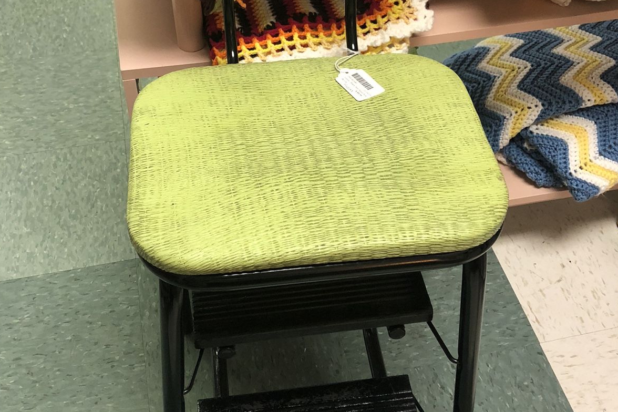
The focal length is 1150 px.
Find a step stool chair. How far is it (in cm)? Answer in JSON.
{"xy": [297, 138], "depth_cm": 115.0}
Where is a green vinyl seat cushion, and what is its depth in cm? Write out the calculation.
Position in the image: (309, 165)
Endpoints: (130, 172), (493, 160)
Size in pixels = sqrt((493 - 130)^2 + (172 - 160)^2) = 363 px
Physical size ≈ 35.3 cm
Distance from the camera = focal length * physical size / size in pixels = 1150 * 35.3 / 363 = 111.8 cm
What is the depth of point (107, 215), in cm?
172.7
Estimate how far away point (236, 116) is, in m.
1.18
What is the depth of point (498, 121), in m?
1.62
